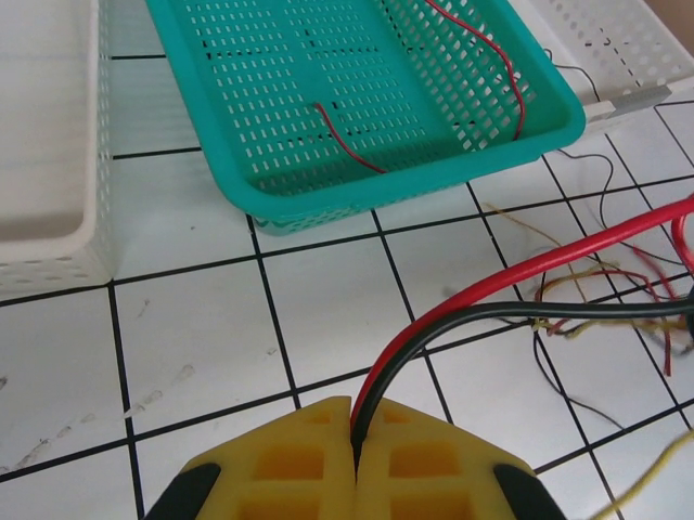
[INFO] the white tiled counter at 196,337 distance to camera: 281 millimetres
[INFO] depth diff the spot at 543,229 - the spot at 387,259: 51 millimetres
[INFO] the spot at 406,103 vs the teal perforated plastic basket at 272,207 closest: The teal perforated plastic basket at 272,207
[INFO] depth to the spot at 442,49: 383 millimetres
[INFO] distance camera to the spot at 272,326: 296 millimetres
